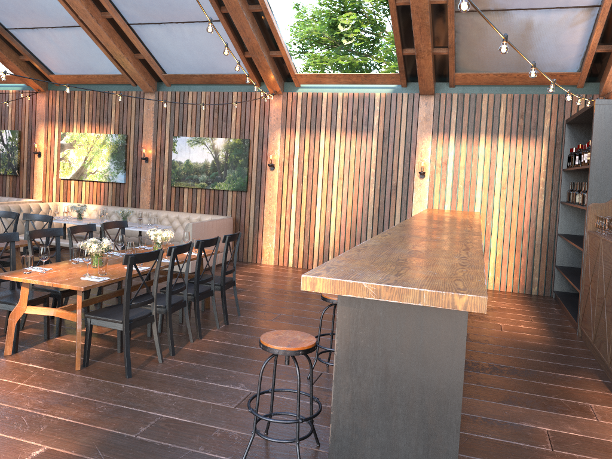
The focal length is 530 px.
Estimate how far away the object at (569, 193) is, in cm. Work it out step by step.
Edge pixels: (570, 182), (569, 202)
True size ≈ 31.3 cm
Apparent size = √((570 - 569)² + (202 - 182)²) = 20 px
Distance = focal length · true size / apparent size = 530 · 31.3 / 20 = 829.5 cm
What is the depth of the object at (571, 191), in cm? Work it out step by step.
Edge pixels: (572, 181), (570, 203)
True size ≈ 32.3 cm
Apparent size = √((572 - 570)² + (203 - 181)²) = 22 px
Distance = focal length · true size / apparent size = 530 · 32.3 / 22 = 778.1 cm
